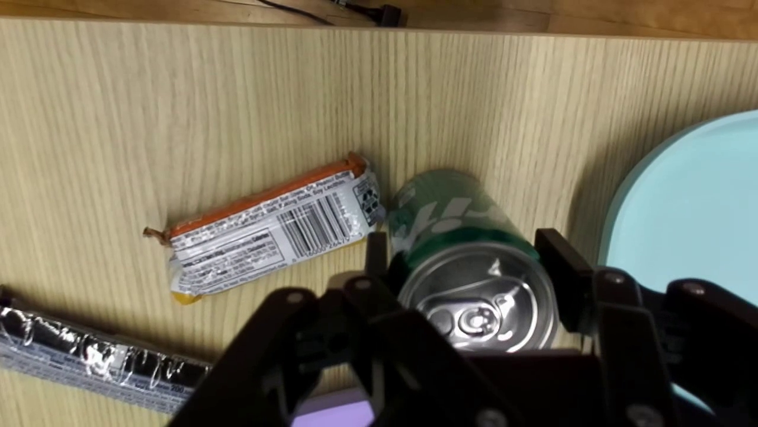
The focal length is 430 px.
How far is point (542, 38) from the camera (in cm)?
21.3
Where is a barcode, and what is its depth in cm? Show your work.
Location: (317, 225)
Edges: (288, 238), (346, 214)
Size in pixels = √((346 - 288)² + (238 - 214)²) = 63 px
True size ≈ 3.1 cm
Distance = focal length × true size / size in pixels = 430 × 3.1 / 63 = 21.2 cm
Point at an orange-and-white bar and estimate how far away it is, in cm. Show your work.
Location: (227, 255)
Edges: (255, 194), (282, 267)
Size in pixels = √((282 - 255)² + (267 - 194)²) = 78 px
True size ≈ 3.9 cm
Distance = focal length × true size / size in pixels = 430 × 3.9 / 78 = 21.5 cm
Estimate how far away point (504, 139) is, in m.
0.23
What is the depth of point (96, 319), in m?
0.25
